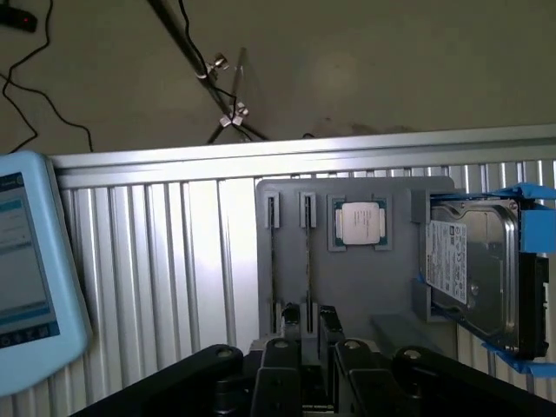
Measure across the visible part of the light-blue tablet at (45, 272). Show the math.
Real size ≈ 21.2 cm
Edge pixels: (45, 157), (45, 377)
Size in pixels = 377 - 157 = 220 px
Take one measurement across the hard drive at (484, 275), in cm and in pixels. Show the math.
Real size ≈ 9.9 cm
Edge pixels: (484, 198), (484, 340)
Size in pixels = 340 - 198 = 142 px
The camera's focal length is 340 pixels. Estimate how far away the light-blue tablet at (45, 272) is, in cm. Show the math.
Distance = focal length × real size / size in pixels = 340 × 21.2 / 220 = 32.8 cm
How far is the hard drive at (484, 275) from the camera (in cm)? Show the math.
Distance = focal length × real size / size in pixels = 340 × 9.9 / 142 = 23.7 cm
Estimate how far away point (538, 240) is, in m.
0.202
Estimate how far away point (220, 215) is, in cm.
36.4
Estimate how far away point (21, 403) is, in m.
0.364
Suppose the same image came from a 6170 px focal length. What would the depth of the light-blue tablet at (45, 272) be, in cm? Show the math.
Distance = focal length × real size / size in pixels = 6170 × 21.2 / 220 = 594.6 cm
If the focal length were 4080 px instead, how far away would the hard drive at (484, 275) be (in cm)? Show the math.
Distance = focal length × real size / size in pixels = 4080 × 9.9 / 142 = 284.5 cm
